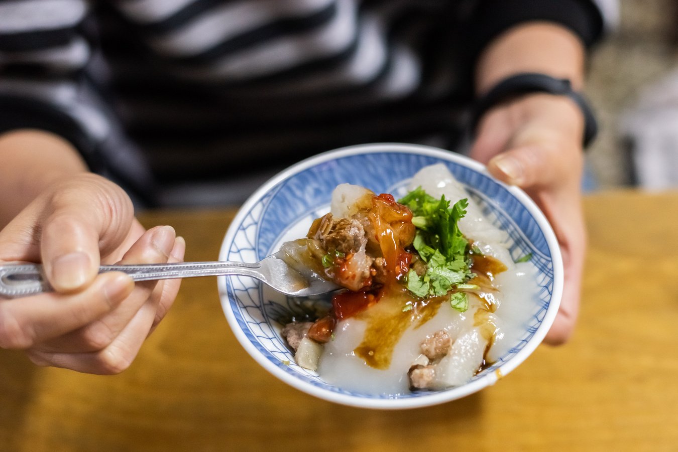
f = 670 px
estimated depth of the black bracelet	36.2cm
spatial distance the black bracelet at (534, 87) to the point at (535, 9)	7.0cm
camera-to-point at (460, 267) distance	27.7cm
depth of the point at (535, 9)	40.3cm
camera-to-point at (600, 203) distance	39.2cm
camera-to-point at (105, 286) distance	23.1cm
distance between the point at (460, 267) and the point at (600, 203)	15.7cm
